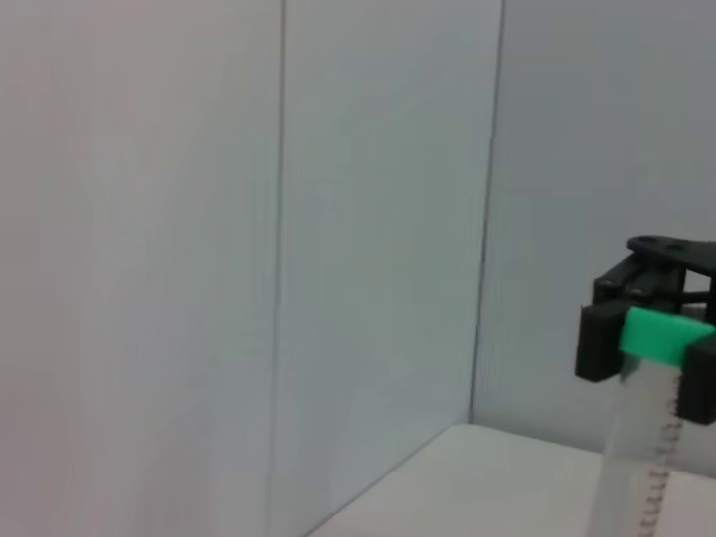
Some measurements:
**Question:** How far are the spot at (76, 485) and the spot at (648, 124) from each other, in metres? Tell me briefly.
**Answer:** The distance separating the spot at (76, 485) and the spot at (648, 124) is roughly 0.595 metres.

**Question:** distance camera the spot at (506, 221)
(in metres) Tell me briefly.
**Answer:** Relative to the camera, the spot at (506, 221) sits at a depth of 0.826 metres.

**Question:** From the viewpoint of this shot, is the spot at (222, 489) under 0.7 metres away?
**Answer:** Yep

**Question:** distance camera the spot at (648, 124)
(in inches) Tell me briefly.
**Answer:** In camera coordinates, the spot at (648, 124) has a depth of 29.5 inches.

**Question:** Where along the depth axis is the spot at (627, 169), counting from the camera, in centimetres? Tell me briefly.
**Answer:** The spot at (627, 169) has a depth from the camera of 76.4 centimetres.

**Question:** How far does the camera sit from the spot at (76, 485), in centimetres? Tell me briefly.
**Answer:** The spot at (76, 485) has a depth from the camera of 39.2 centimetres.

